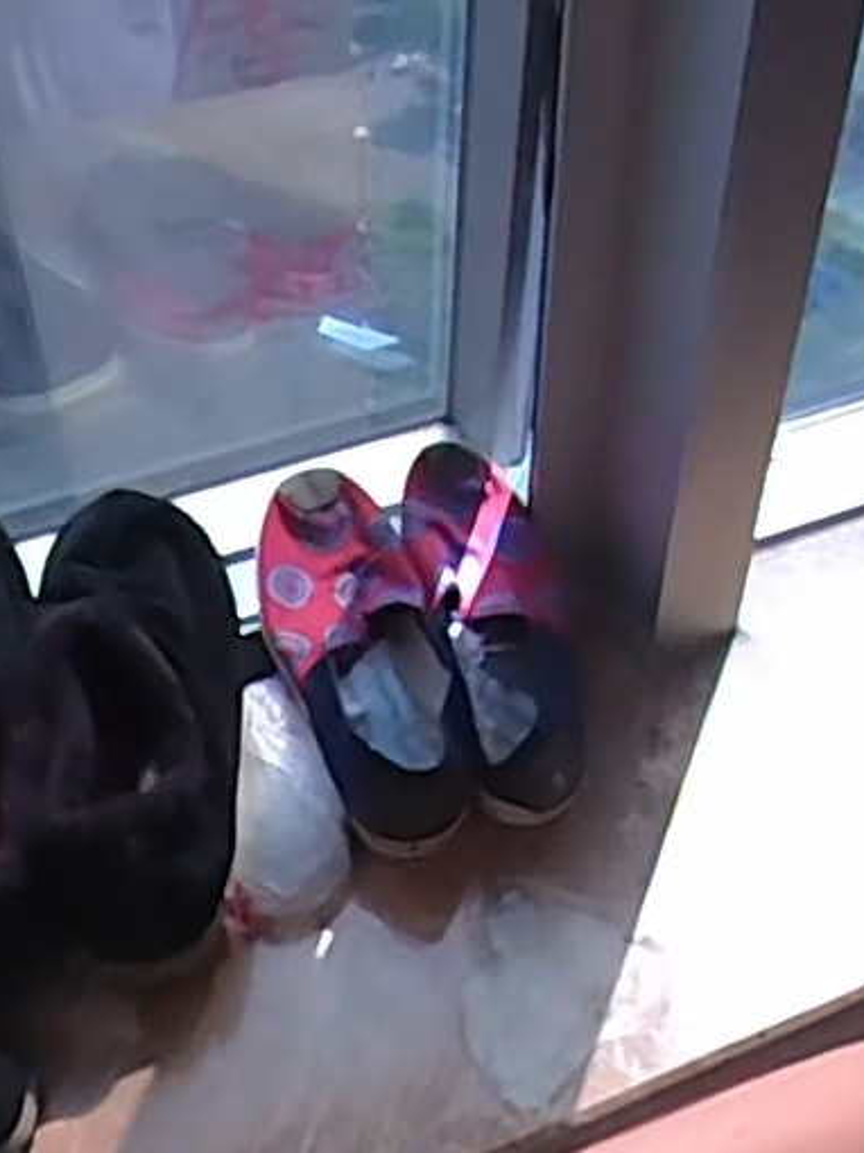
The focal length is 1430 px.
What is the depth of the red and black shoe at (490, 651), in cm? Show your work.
Edges: (442, 441), (559, 814)
Real span parallel to the image plane ≈ 22.0 cm
Span in the image = sqrt((559 - 442)^2 + (814 - 441)^2) = 391 px
Distance = focal length * real span / span in the image = 1430 * 22.0 / 391 = 80.5 cm
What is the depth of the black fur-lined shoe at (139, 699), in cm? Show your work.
Edges: (145, 493), (130, 964)
Real span parallel to the image plane ≈ 23.5 cm
Span in the image = sqrt((145 - 130)^2 + (964 - 493)^2) = 471 px
Distance = focal length * real span / span in the image = 1430 * 23.5 / 471 = 71.3 cm
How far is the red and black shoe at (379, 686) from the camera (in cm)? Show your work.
Edges: (281, 482), (447, 838)
Real span parallel to the image plane ≈ 21.4 cm
Span in the image = sqrt((447 - 281)^2 + (838 - 482)^2) = 393 px
Distance = focal length * real span / span in the image = 1430 * 21.4 / 393 = 77.9 cm
